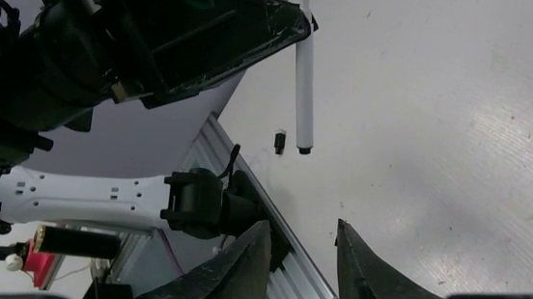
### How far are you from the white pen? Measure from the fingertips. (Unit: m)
0.097 meters

